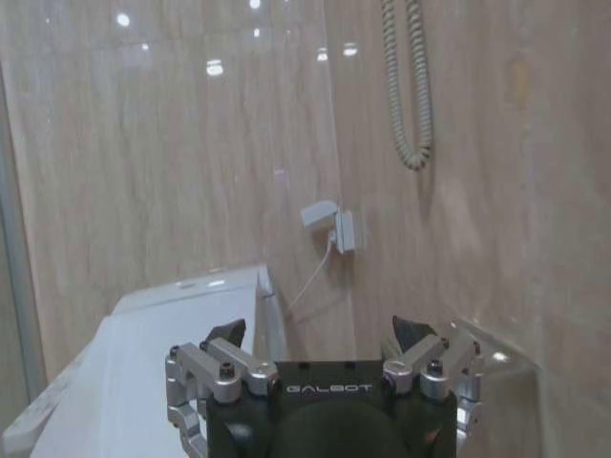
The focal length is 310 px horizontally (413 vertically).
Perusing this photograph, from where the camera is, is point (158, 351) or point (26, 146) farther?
point (26, 146)

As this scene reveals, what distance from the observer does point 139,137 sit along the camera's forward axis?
1.02 meters

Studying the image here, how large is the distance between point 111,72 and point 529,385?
124.8 centimetres

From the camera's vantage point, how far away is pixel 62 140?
3.297 feet

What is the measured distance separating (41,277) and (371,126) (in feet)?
3.57

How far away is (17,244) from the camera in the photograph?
37.77 inches

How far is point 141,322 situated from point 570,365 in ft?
2.44

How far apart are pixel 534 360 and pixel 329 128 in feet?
2.80

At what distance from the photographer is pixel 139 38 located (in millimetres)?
1029

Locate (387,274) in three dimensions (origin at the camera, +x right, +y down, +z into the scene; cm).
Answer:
(17.6, 7.1, 68.8)

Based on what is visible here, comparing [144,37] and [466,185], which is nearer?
[466,185]

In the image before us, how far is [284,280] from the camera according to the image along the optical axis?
1032mm

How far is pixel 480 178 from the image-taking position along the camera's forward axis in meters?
0.34

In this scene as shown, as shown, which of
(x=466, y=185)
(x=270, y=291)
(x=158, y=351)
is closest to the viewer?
(x=466, y=185)

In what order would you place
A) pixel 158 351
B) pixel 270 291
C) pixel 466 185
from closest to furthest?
pixel 466 185 → pixel 158 351 → pixel 270 291

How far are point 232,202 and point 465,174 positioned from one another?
0.79 meters

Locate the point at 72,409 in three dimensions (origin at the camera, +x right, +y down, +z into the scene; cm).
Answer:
(-45.5, 25.7, 58.1)

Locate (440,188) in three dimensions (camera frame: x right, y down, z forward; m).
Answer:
(0.185, -0.046, 0.430)

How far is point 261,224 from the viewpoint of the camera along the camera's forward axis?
3.378 feet

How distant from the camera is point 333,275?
1.03 metres

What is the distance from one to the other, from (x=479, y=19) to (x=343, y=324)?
823 millimetres

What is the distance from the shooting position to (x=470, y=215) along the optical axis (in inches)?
14.34
